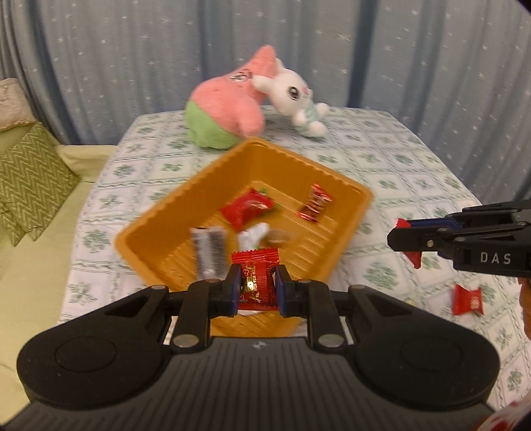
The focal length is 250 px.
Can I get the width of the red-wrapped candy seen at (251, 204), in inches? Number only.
1.4
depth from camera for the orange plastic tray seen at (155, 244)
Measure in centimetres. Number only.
29.1
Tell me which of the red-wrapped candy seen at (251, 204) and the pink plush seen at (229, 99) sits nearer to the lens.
red-wrapped candy
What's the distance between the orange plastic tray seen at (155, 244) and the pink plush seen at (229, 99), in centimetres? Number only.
28.6
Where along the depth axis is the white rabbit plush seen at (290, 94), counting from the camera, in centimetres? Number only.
45.0
